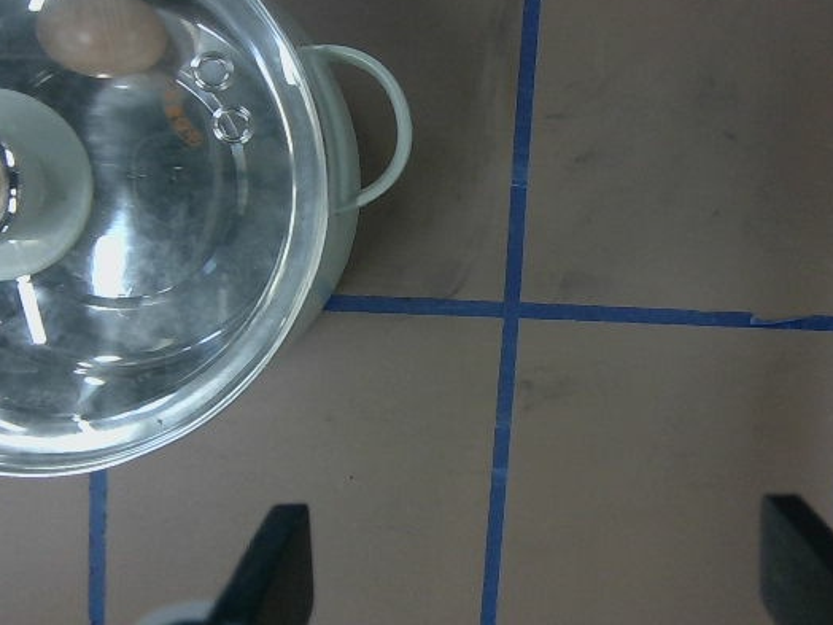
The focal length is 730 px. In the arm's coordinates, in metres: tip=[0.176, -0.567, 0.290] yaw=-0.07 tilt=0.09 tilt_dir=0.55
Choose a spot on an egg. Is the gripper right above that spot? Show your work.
Egg: pixel (100, 32)
Spot straight below the gripper: (462, 320)
Offset right in the image ≈ -0.169 m
Offset up in the image ≈ 0.154 m
Image right, in the arm's axes = (cos(yaw), sin(yaw)) = (cos(-0.07), sin(-0.07)) = (0.998, -0.070)
Image up, in the arm's axes = (-sin(yaw), cos(yaw)) = (0.070, 0.998)
Move = offset right · image right + offset up · image up = -0.169 · (0.998, -0.070) + 0.154 · (0.070, 0.998) = (-0.158, 0.166) m
Goal = tip + move = (0.176, -0.567) + (-0.158, 0.166) = (0.018, -0.401) m
Length of the move = √((-0.158)² + 0.166²) = 0.229 m
Lined up (within 0.02 m)? 0.229 ≥ 0.02, so no
